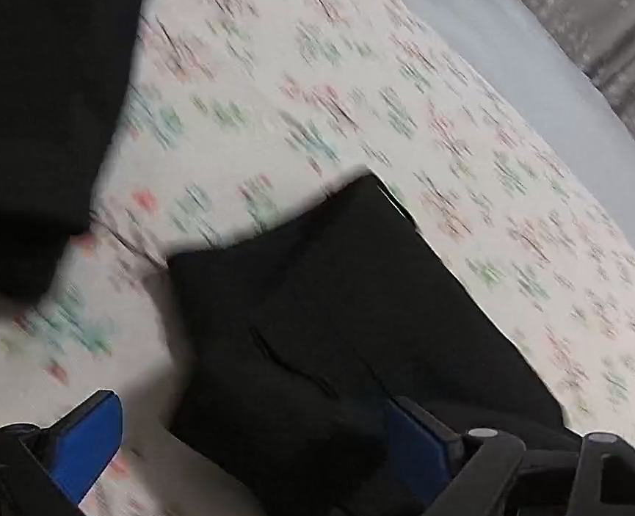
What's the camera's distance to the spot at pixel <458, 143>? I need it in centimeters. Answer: 44.2 centimeters
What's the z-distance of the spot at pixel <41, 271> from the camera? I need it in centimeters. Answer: 15.3 centimeters
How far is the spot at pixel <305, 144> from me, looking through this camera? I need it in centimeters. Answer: 31.4 centimeters
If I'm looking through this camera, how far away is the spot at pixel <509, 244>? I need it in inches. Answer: 16.0 inches
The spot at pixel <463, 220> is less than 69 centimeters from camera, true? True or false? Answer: True
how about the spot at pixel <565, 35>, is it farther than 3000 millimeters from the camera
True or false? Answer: False
